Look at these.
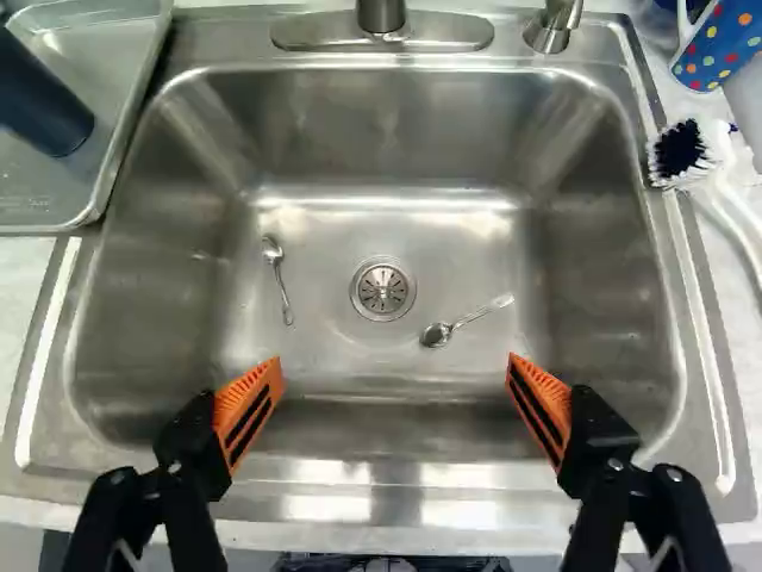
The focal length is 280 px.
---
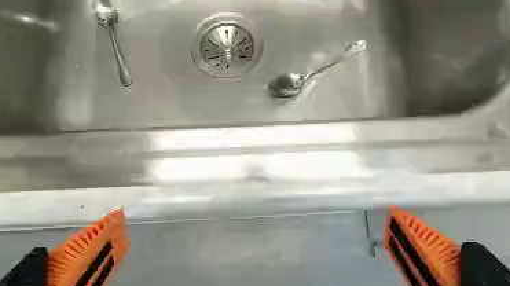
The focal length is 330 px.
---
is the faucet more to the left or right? left
